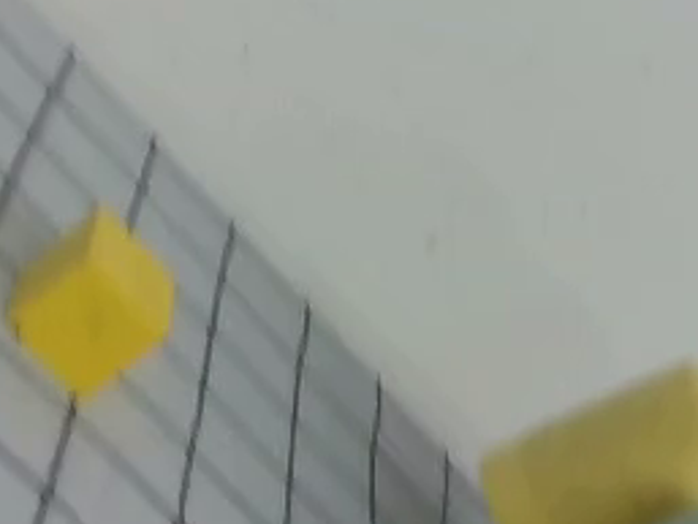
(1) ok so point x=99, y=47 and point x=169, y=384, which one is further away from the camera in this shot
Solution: point x=99, y=47
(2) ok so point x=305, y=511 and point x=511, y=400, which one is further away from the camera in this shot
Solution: point x=511, y=400
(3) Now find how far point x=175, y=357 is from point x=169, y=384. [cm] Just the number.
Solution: 1.9
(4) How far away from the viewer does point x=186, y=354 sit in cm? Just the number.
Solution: 59.1
